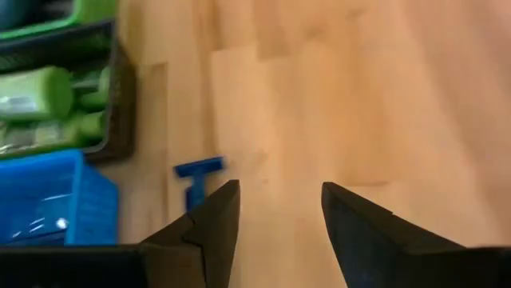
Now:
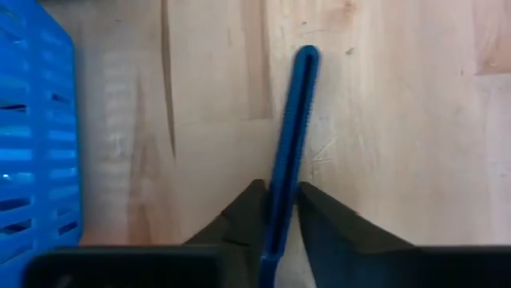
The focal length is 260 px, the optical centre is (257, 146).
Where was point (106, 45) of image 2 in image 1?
[134, 188]
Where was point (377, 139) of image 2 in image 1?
[278, 231]
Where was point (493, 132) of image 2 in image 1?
hidden
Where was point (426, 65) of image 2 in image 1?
[302, 186]
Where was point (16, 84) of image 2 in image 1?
[95, 219]
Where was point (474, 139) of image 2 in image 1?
hidden
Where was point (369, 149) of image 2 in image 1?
[274, 237]
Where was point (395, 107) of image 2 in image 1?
[287, 211]
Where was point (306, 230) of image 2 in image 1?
on the gripper
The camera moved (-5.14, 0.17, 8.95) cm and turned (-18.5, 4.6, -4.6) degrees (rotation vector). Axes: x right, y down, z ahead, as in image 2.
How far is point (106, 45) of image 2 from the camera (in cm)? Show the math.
Same point in image 1: (134, 188)
Lens distortion: small
Corrected for the turn = (134, 188) rotated by (18.5, -4.6, 4.6) degrees = (107, 92)
Parallax in y = 92 - 45 = 47 px
Pixels from centre = 92 - 146 = -54 px
Depth = (focal length * move down - pixels from centre * move ahead) / parallax = (260 * 0.17 - (-54) * 8.95) / 47 = (44.2 - (-483.3)) / 47 = 527.5 / 47 = 11.2 cm
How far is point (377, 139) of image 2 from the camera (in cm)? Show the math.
Same point in image 1: (278, 231)
Lens distortion: small
Corrected for the turn = (278, 231) rotated by (18.5, -4.6, 4.6) degrees = (253, 145)
Parallax in x = 253 - 377 = -124 px
Pixels from centre = 253 - 257 = -4 px
Depth = (focal length * move right - pixels from centre * move ahead) / parallax = (260 * (-5.14) - (-4) * 8.95) / (-124) = (-1336.4 - (-35.8)) / (-124) = -1300.6 / (-124) = 10.5 cm
